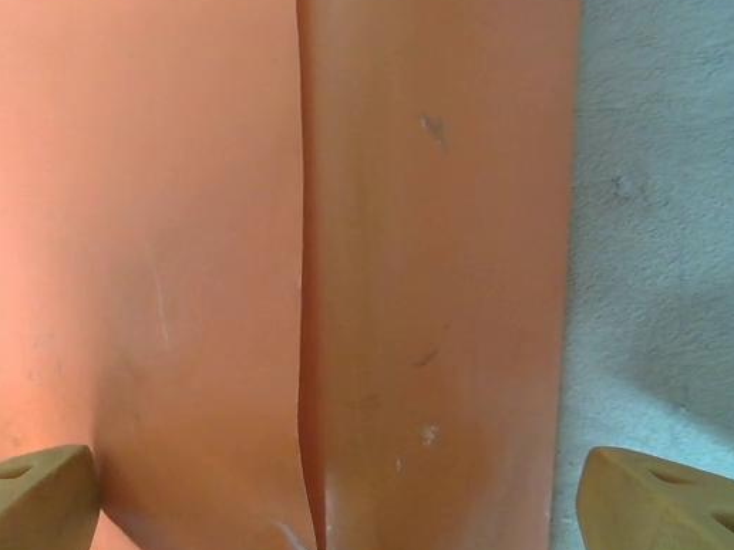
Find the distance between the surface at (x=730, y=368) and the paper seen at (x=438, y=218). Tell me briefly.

Estimated: 2.6 inches.

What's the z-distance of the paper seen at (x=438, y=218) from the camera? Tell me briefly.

Roughly 2.9 inches.

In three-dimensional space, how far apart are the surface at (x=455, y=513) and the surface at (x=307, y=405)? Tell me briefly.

1.3 inches or so.

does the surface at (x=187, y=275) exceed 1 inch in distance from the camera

yes

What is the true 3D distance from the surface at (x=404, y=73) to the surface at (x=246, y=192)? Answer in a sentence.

The distance is about 0.9 inches.

